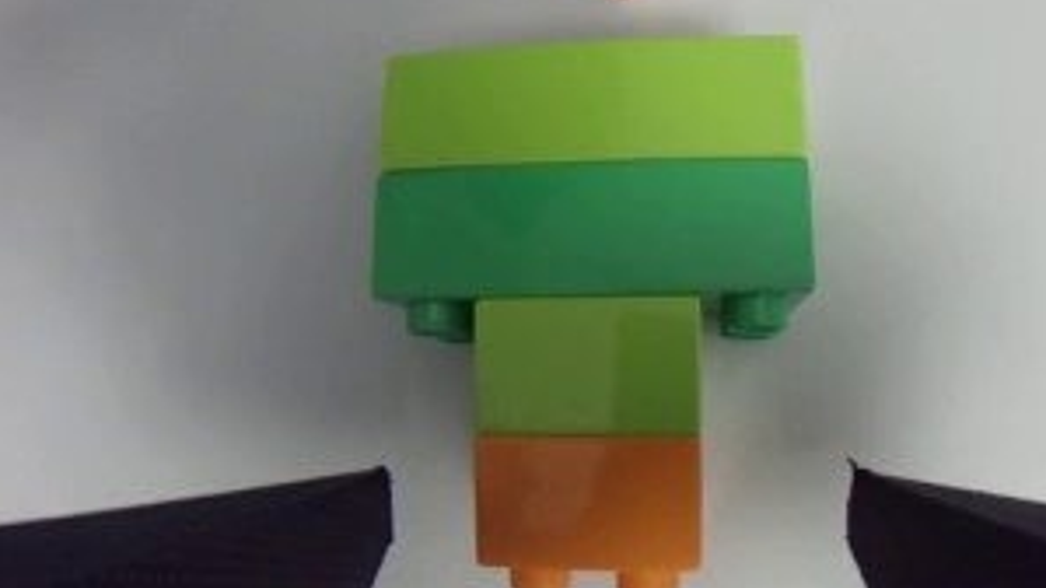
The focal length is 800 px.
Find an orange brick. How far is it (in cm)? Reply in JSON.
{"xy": [585, 498], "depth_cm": 10.5}
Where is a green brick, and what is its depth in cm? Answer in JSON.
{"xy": [680, 96], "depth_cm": 11.1}
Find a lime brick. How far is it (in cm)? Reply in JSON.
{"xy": [585, 362], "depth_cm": 10.8}
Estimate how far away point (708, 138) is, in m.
0.110
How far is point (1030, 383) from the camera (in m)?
0.132
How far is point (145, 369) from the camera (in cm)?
14.7
